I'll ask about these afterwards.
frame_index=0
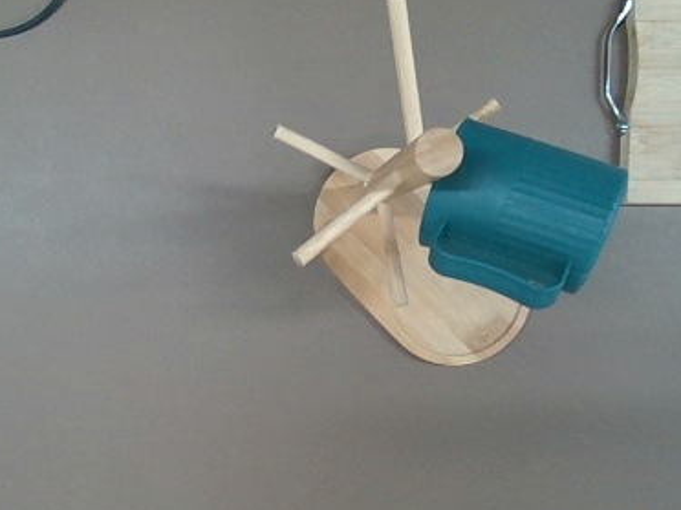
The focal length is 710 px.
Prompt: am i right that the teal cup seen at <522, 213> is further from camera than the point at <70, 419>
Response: No

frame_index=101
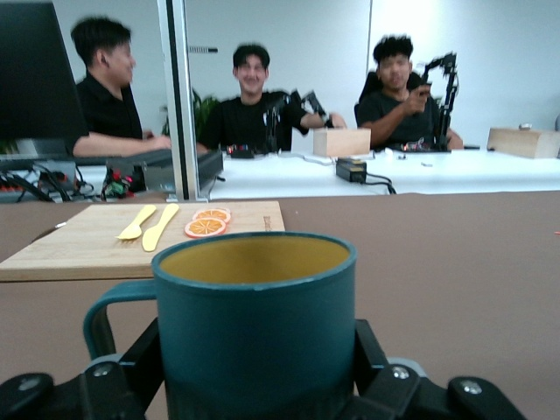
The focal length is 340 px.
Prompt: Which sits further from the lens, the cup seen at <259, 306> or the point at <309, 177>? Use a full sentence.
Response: Given the point at <309, 177> and the cup seen at <259, 306>, the farther one from the lens is the point at <309, 177>.

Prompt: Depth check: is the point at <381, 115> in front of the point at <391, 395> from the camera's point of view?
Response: No

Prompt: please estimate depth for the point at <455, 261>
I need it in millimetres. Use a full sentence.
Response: Relative to the camera, the point at <455, 261> sits at a depth of 421 millimetres.

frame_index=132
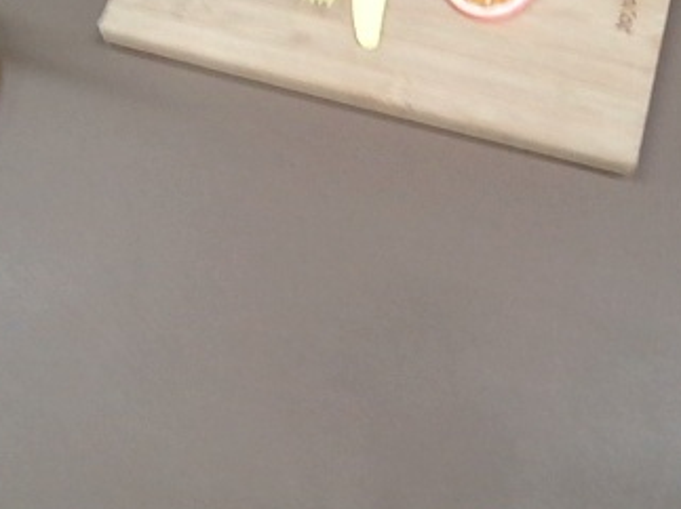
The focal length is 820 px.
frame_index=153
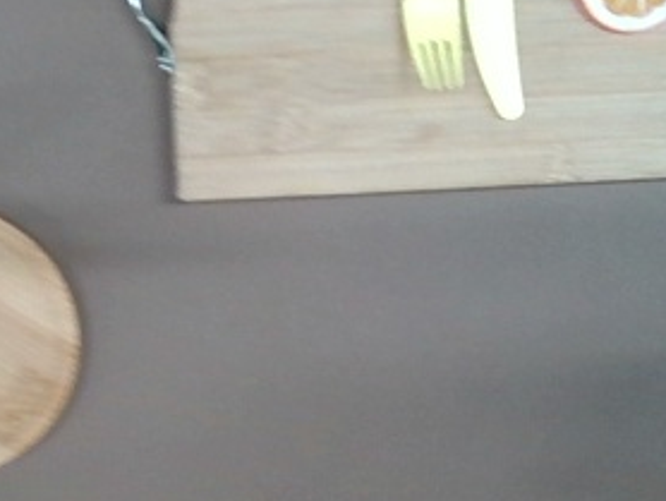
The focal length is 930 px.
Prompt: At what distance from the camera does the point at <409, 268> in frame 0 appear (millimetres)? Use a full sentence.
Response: Seen from the camera, the point at <409, 268> in frame 0 lies at a depth of 647 millimetres.

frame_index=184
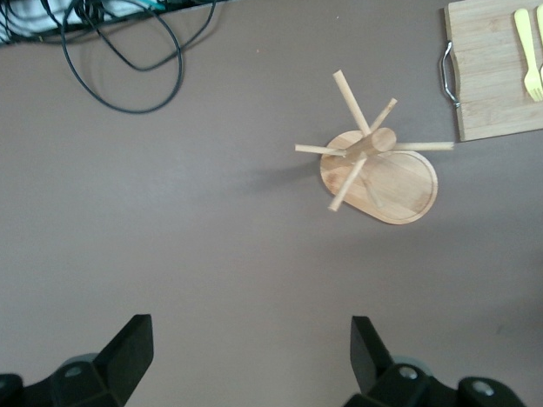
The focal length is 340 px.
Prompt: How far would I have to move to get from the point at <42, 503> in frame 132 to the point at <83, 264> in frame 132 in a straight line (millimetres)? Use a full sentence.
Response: The point at <42, 503> in frame 132 and the point at <83, 264> in frame 132 are 131 millimetres apart.

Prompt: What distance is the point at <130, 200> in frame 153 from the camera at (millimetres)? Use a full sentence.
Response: From the look of it, the point at <130, 200> in frame 153 is 457 millimetres from the camera.

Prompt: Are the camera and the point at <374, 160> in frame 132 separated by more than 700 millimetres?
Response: No

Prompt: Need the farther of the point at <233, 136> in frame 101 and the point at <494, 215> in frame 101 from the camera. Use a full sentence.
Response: Between the point at <233, 136> in frame 101 and the point at <494, 215> in frame 101, the object deeper in the scene is the point at <233, 136> in frame 101.

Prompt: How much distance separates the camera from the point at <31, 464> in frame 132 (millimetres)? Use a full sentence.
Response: The point at <31, 464> in frame 132 lies at roughly 431 millimetres from the camera.

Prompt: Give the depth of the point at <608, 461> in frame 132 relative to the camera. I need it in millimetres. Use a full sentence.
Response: From where the picture was taken, the point at <608, 461> in frame 132 is about 418 millimetres away.

